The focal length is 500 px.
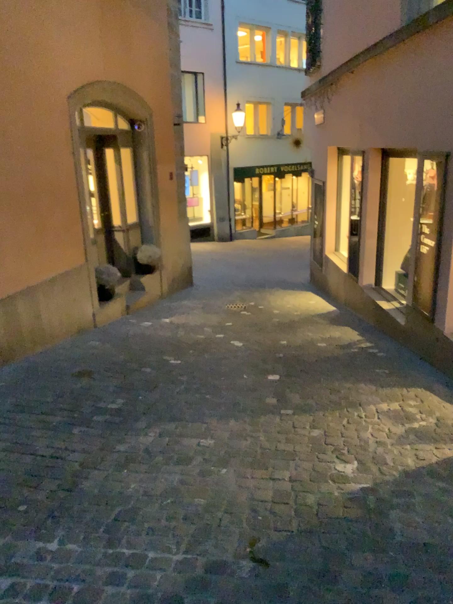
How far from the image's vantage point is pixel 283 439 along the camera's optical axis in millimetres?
3061

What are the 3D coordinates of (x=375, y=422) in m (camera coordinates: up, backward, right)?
(-0.82, -3.24, 0.97)

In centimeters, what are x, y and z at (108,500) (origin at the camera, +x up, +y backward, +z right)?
(-99, -244, -57)

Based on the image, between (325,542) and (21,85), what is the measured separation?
4572 millimetres

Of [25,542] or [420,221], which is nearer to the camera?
[25,542]

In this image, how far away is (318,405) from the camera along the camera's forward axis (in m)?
3.58

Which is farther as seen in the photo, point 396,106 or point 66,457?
point 396,106

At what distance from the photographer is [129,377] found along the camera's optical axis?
4285 millimetres

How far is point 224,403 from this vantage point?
145 inches

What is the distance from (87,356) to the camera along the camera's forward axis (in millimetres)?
4926

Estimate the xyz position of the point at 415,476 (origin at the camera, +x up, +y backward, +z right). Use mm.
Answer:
(-922, -2557, 965)

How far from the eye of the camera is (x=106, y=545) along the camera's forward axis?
2.09 meters

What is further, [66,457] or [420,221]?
[420,221]

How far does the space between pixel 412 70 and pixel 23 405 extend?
4285 millimetres

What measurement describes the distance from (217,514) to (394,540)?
762 mm

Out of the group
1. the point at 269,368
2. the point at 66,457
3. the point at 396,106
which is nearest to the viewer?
the point at 66,457

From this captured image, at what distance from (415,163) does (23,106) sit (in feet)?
12.0

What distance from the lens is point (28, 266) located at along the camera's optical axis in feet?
16.0

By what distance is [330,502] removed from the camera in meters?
2.35

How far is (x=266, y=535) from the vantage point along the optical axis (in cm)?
211

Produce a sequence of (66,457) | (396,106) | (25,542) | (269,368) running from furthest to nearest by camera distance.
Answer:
(396,106) > (269,368) > (66,457) > (25,542)

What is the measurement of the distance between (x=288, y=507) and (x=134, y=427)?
1332mm

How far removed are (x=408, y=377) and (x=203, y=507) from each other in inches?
94.7
